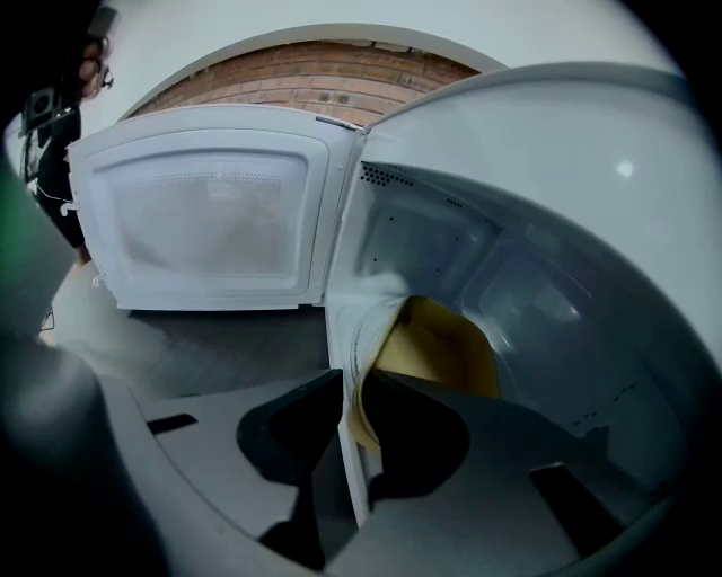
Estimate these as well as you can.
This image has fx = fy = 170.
### What's the camera depth reading for the point at <339, 207>?
18.6 cm.

### Compute the depth of the point at <227, 224> in camera coordinates.
15.9 cm.

### Check which of the point at <211, 286> and the point at <304, 157> is farther from the camera.
The point at <211, 286>.

### the point at <412, 211> or the point at <487, 242> nearer to camera
The point at <412, 211>.

### What's the z-distance of the point at <298, 371> from the camera?
19.4 cm.

